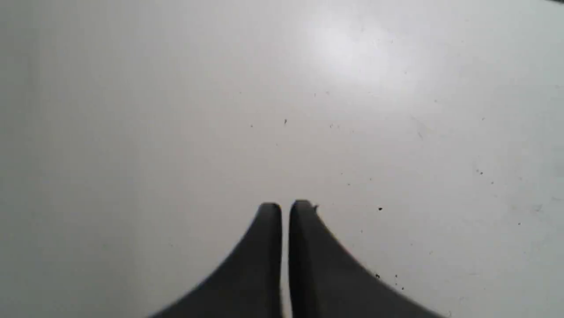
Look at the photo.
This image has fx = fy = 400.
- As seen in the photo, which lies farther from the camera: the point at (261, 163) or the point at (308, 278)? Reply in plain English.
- I'd go with the point at (261, 163).
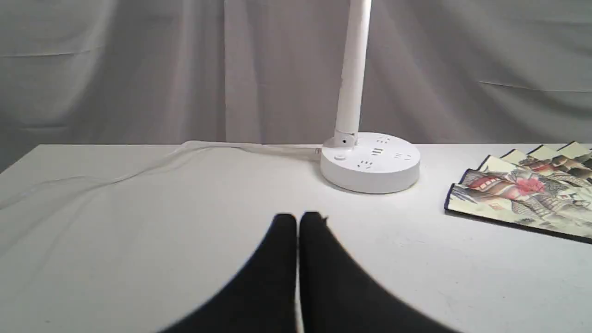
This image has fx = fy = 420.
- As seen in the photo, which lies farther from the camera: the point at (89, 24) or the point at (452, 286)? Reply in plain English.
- I'd go with the point at (89, 24).
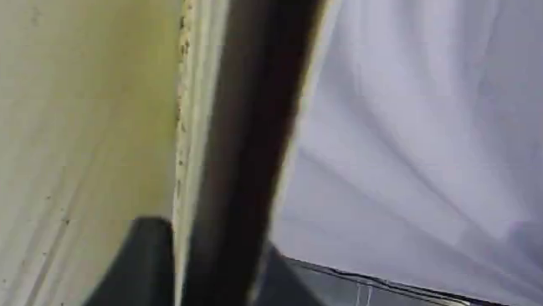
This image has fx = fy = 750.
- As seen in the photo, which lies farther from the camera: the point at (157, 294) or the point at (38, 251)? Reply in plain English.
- I'd go with the point at (38, 251).
